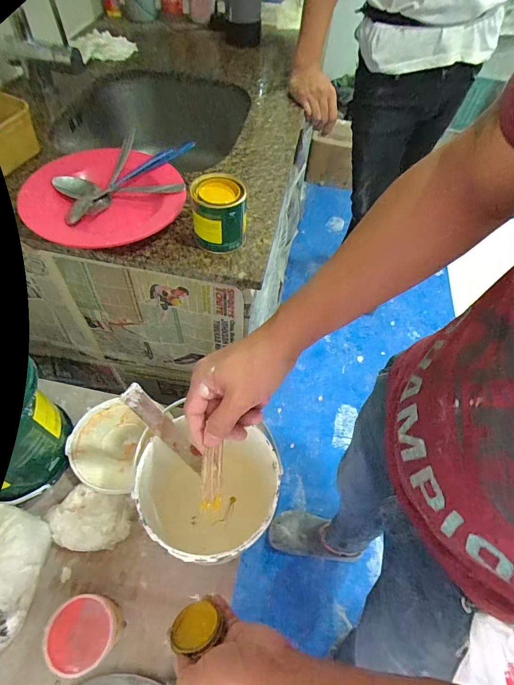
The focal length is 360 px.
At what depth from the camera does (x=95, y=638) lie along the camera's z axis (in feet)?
1.48

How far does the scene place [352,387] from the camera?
1.47m

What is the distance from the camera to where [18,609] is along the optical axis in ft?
1.61

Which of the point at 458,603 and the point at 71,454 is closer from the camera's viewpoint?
the point at 458,603

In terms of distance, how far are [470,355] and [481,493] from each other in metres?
0.10

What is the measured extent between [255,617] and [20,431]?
34.70 inches

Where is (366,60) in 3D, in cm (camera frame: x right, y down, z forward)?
(27.8, -71.4, 91.9)

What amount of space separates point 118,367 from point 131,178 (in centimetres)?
43.7

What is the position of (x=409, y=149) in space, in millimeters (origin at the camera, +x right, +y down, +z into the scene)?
(479, -604, 1140)

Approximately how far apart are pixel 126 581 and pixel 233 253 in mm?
519

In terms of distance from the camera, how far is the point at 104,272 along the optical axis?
55.9 cm

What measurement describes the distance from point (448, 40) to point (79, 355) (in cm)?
117.3

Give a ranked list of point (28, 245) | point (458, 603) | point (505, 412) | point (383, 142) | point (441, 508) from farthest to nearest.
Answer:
point (383, 142)
point (28, 245)
point (458, 603)
point (441, 508)
point (505, 412)

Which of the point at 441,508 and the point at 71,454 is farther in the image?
the point at 71,454

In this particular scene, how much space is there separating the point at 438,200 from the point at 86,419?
627mm

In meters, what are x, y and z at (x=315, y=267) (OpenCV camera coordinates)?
(0.286, -0.370, 1.783)

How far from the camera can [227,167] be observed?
0.63 m

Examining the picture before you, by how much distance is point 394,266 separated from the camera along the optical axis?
369 millimetres

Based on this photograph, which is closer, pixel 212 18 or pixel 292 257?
pixel 212 18

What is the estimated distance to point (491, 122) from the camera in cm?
28.1

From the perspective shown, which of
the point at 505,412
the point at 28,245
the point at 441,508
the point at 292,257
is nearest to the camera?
the point at 505,412

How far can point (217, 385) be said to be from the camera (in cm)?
36.0

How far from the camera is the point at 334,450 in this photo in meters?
1.32
